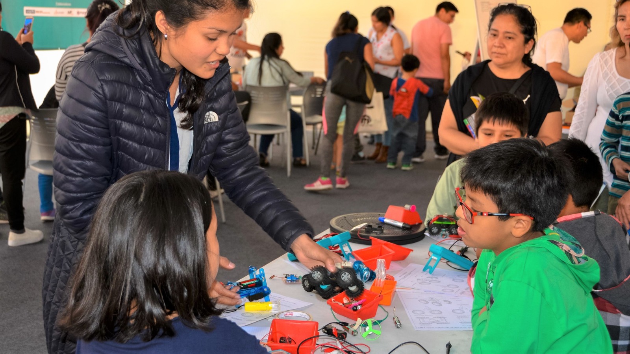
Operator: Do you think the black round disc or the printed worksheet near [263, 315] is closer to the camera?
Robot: The printed worksheet
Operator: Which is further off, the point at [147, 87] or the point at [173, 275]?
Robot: The point at [147, 87]
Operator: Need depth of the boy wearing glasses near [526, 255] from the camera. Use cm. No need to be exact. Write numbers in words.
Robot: Two hundred three centimetres
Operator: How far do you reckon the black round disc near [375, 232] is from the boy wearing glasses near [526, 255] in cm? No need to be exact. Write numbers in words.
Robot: Eighty-six centimetres
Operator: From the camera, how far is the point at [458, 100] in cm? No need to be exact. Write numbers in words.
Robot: Three hundred forty-five centimetres
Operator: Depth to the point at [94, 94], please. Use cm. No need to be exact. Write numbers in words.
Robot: Two hundred nineteen centimetres
